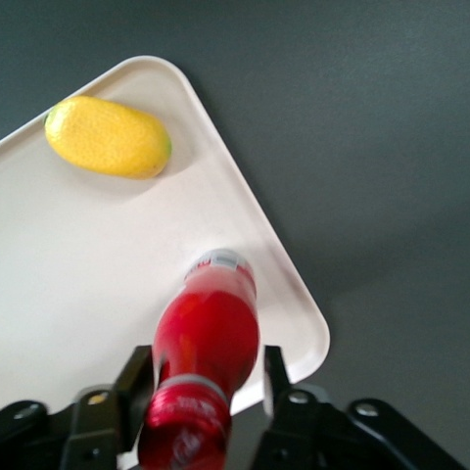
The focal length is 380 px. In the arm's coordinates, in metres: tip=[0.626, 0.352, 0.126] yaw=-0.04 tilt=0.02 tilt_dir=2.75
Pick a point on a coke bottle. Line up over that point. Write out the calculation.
Coke bottle: pixel (206, 338)
Where the gripper would land: (203, 365)
Offset right in the image ~ 0.002 m
Offset up in the image ~ 0.014 m
Image right, in the arm's axes = (cos(yaw), sin(yaw)) = (cos(-0.04), sin(-0.04)) = (0.999, -0.040)
Image up, in the arm's axes = (-sin(yaw), cos(yaw)) = (0.040, 0.999)
Move = offset right * image right + offset up * image up = 0.002 * (0.999, -0.040) + 0.014 * (0.040, 0.999) = (0.003, 0.014) m
New position = tip + move = (0.626, 0.352) + (0.003, 0.014) = (0.629, 0.366) m
Distance to move = sqrt(0.003**2 + 0.014**2) = 0.014 m
Lined up before moving (within 0.02 m)? 0.014 < 0.02, so yes
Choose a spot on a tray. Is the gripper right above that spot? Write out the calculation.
Tray: pixel (26, 284)
Where the gripper would land: (203, 365)
Offset right in the image ~ -0.147 m
Offset up in the image ~ 0.003 m
Image right, in the arm's axes = (cos(yaw), sin(yaw)) = (cos(-0.04), sin(-0.04)) = (0.999, -0.040)
Image up, in the arm's axes = (-sin(yaw), cos(yaw)) = (0.040, 0.999)
Move = offset right * image right + offset up * image up = -0.147 * (0.999, -0.040) + 0.003 * (0.040, 0.999) = (-0.147, 0.009) m
New position = tip + move = (0.626, 0.352) + (-0.147, 0.009) = (0.479, 0.361) m
Distance to move = sqrt((-0.147)**2 + 0.009**2) = 0.147 m
Lined up (within 0.02 m)? 0.147 >= 0.02, so no
